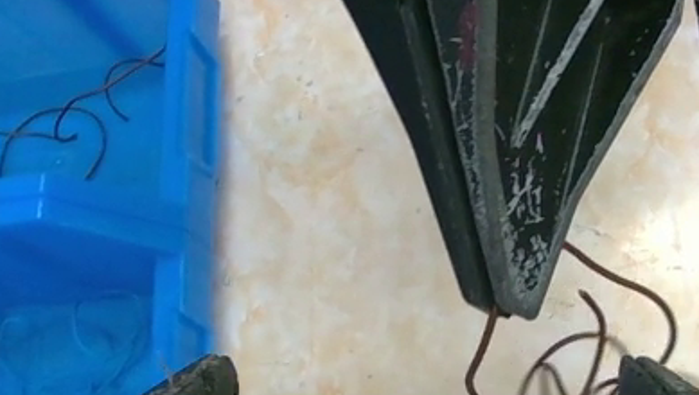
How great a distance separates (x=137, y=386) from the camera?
0.419 m

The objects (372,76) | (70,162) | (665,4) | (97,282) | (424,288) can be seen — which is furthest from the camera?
(70,162)

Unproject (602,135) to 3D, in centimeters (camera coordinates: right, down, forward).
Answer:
(5.5, -1.3, 16.7)

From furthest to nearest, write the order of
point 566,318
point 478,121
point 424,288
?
point 424,288, point 566,318, point 478,121

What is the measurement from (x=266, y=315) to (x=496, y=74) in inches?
11.41

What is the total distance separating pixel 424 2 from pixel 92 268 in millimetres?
297

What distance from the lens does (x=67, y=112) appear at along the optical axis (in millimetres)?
501

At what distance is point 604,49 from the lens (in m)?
0.171

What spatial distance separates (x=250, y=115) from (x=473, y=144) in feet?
1.080

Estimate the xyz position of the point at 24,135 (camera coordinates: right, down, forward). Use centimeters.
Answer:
(-19.7, -3.6, 49.9)

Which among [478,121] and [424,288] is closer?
[478,121]

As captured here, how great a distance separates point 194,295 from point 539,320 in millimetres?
169

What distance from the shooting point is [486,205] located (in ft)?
0.492

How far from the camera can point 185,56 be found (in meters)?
0.425

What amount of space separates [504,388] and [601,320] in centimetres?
5.7

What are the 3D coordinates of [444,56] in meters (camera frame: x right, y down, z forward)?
(0.018, -0.026, 0.145)

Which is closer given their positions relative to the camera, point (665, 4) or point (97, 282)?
point (665, 4)

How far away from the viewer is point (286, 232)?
0.429 meters

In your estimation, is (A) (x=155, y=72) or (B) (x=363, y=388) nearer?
(B) (x=363, y=388)

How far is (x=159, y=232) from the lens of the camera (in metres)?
0.375

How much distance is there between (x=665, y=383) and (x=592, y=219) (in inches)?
10.75

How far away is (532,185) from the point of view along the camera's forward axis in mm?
158

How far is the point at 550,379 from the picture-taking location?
14.09 inches
